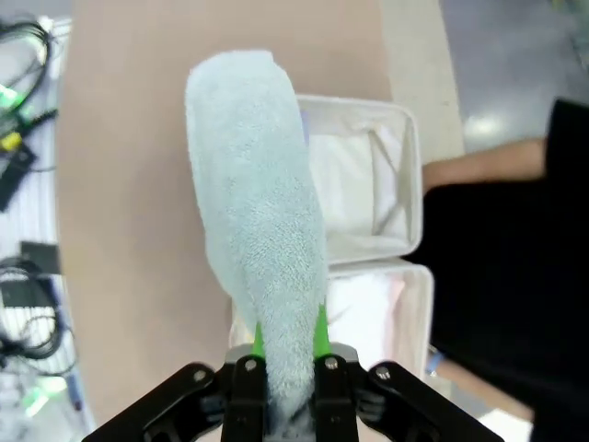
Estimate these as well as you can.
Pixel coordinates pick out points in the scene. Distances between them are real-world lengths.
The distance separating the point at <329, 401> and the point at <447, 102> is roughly 1.950 m.
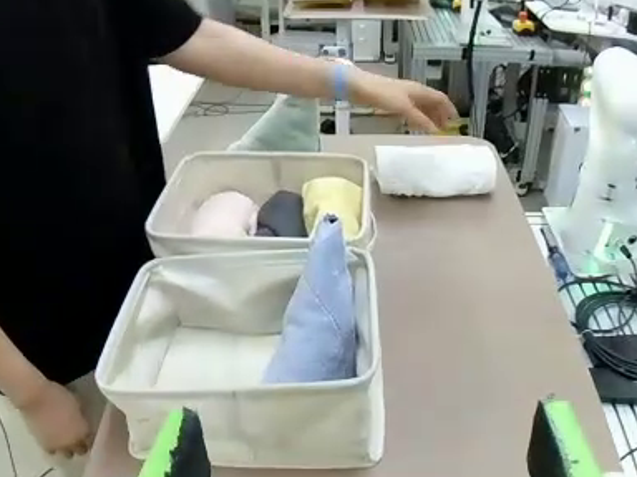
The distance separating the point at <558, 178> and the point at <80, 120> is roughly 2.268 m.
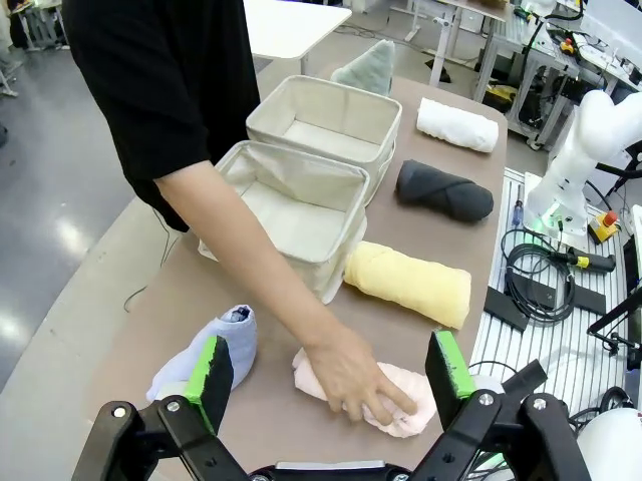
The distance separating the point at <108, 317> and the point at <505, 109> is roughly 2.825 m.
